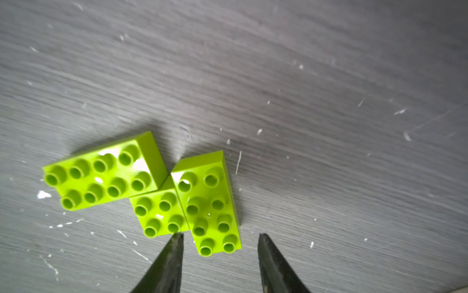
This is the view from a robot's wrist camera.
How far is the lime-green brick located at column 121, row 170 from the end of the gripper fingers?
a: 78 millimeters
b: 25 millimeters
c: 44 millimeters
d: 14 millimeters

a

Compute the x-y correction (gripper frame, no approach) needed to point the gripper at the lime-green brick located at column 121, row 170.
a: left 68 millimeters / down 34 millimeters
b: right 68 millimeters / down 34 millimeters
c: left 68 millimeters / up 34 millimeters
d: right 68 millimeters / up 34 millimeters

c

